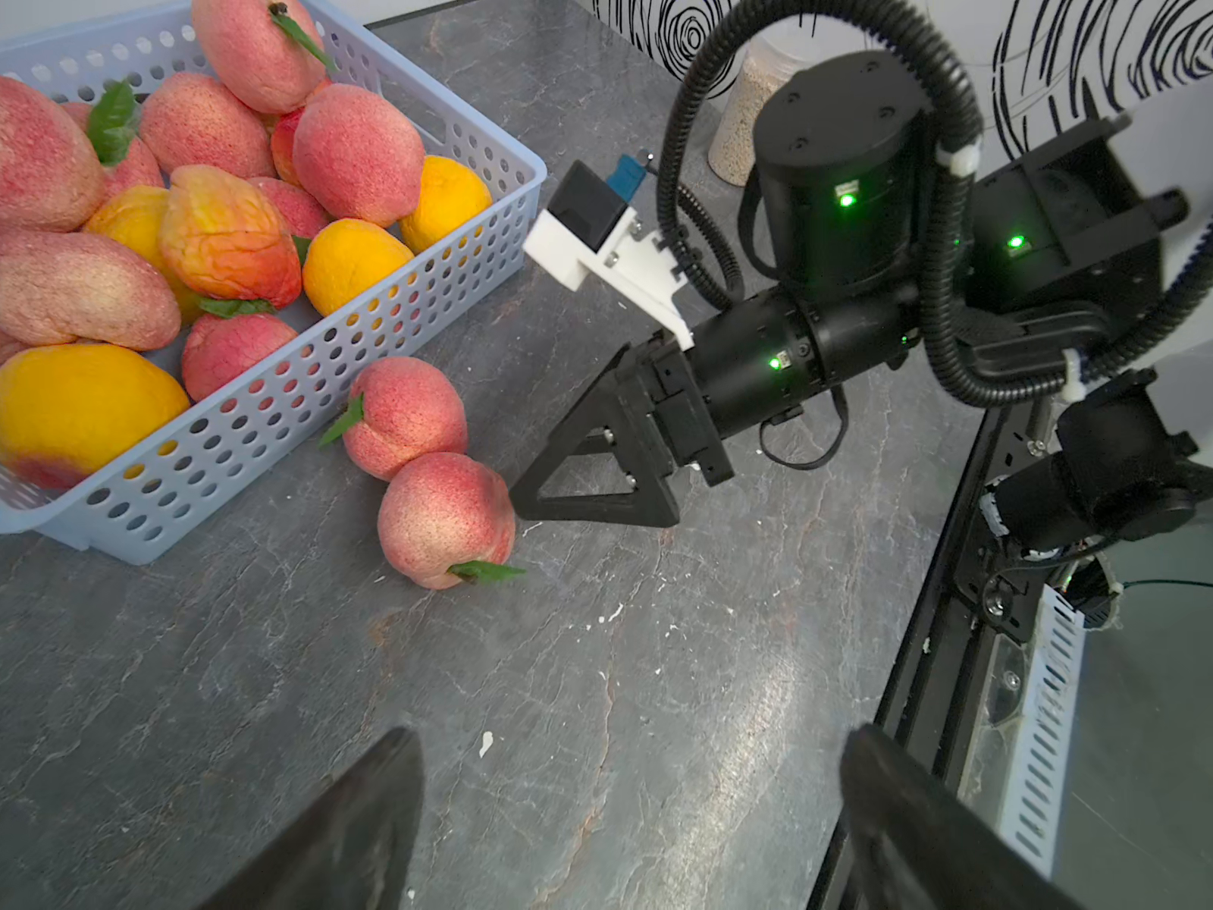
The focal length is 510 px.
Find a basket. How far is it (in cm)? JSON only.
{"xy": [132, 509], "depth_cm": 23.3}
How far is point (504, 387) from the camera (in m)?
0.373
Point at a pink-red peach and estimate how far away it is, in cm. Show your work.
Pixel: (446, 516)
Edge pixels: (417, 459), (464, 562)
Size in the image = √((464 − 417)² + (562 − 459)²) = 113 px
Physical size ≈ 5.6 cm
Depth = focal length × physical size / size in the image = 510 × 5.6 / 113 = 25.3 cm
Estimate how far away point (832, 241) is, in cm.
18.4
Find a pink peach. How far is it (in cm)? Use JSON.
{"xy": [198, 127], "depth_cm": 32.4}
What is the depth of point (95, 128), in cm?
29.3
